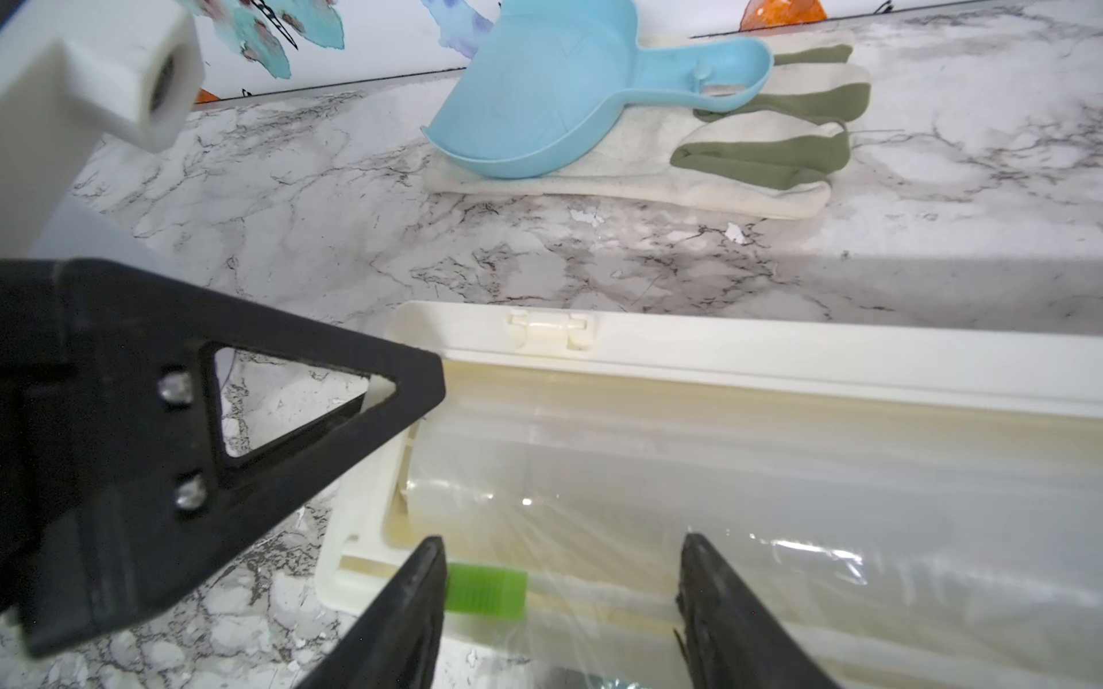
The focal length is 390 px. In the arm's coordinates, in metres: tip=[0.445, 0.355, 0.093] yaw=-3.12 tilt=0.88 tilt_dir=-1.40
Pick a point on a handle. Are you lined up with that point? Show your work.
Handle: pixel (714, 75)
Going straight down, the gripper lands at: (588, 544)
Gap right in the image: about 0.075 m
Gap up in the image: about 0.206 m
Image right, in the arm's axes = (cos(yaw), sin(yaw)) = (cos(-3.12), sin(-3.12)) = (-1.000, -0.022)
Image up, in the arm's axes = (-sin(yaw), cos(yaw)) = (0.022, -1.000)
Move = gap right * image right + gap up * image up = 0.075 * (-1.000, -0.022) + 0.206 * (0.022, -1.000) = (-0.070, -0.208) m
Goal = tip + move = (0.445, 0.355) + (-0.070, -0.208) = (0.375, 0.147) m
Length of the move = sqrt((-0.070)^2 + (-0.208)^2) = 0.219 m
Lined up (within 0.02 m)? 0.219 >= 0.02, so no
